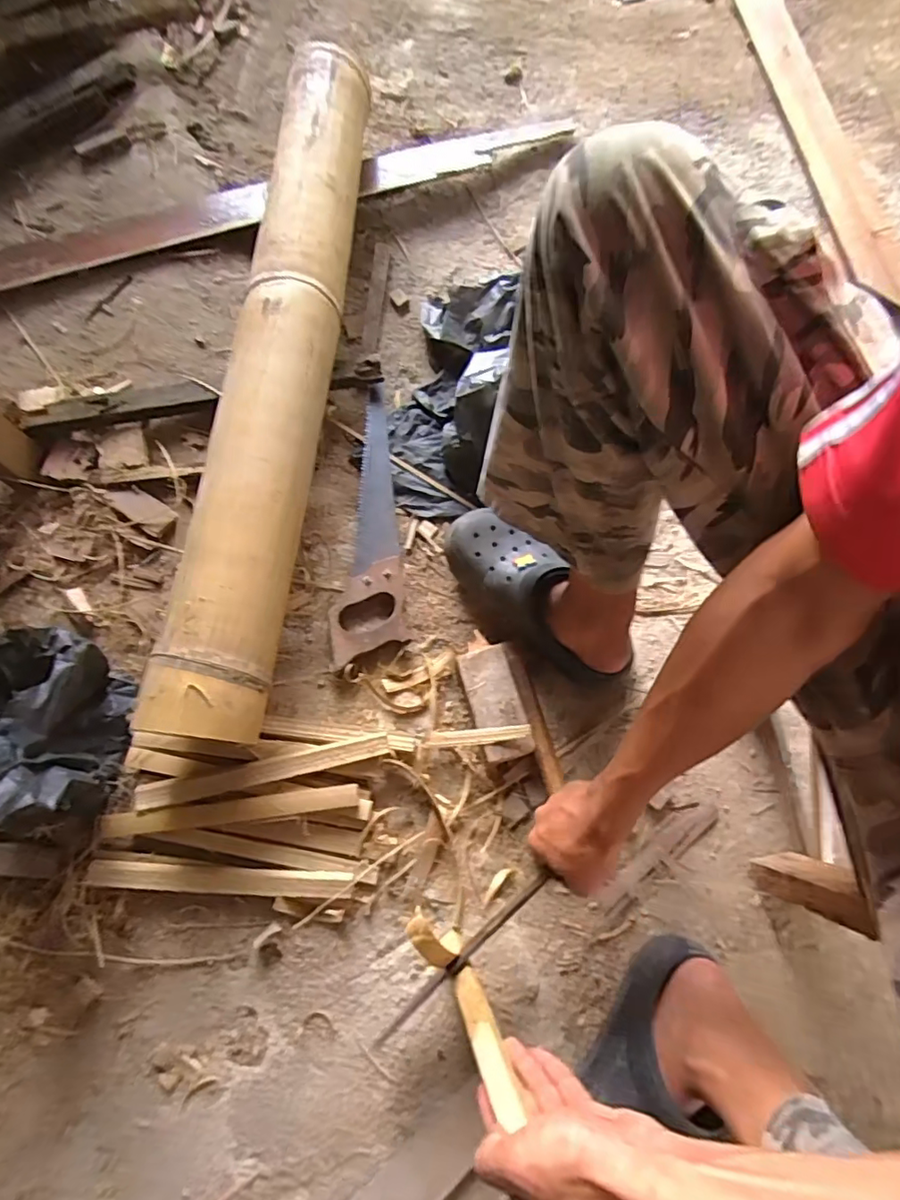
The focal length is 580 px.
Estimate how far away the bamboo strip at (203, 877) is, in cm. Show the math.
Edge pixels: (86, 874), (352, 886)
Actual span ≈ 27.9 cm
Span in pixels = √((352 − 86)² + (886 − 874)²) = 266 px
Distance = focal length × actual span ÷ span in pixels = 580 × 27.9 ÷ 266 = 60.8 cm
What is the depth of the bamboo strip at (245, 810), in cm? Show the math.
Edge pixels: (102, 830), (359, 794)
Actual span ≈ 27.5 cm
Span in pixels = √((359 − 102)² + (830 − 794)²) = 260 px
Distance = focal length × actual span ÷ span in pixels = 580 × 27.5 ÷ 260 = 61.3 cm
